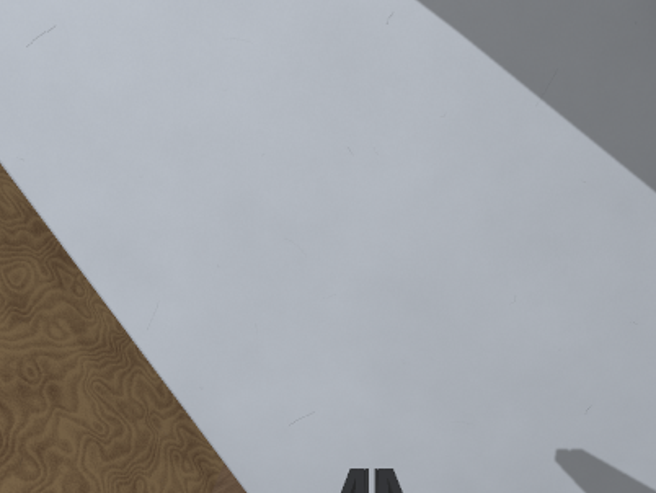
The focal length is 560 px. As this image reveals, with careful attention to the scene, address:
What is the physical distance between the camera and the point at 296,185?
195mm

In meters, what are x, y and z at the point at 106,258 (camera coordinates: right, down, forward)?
(-0.079, 0.005, 0.205)

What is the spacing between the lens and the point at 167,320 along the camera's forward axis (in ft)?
0.686

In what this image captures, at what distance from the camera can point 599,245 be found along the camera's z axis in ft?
0.627

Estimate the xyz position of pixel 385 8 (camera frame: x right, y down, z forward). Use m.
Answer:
(0.018, -0.073, 0.181)

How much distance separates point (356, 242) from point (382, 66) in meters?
0.058

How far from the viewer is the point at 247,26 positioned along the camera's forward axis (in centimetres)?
18.5

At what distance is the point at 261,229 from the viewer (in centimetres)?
19.9

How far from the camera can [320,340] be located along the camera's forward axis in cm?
20.6

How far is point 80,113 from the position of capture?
195mm

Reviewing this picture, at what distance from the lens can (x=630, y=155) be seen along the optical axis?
184 mm

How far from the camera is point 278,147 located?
0.631ft

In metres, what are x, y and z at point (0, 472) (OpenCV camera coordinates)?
(-0.268, 0.186, 0.460)
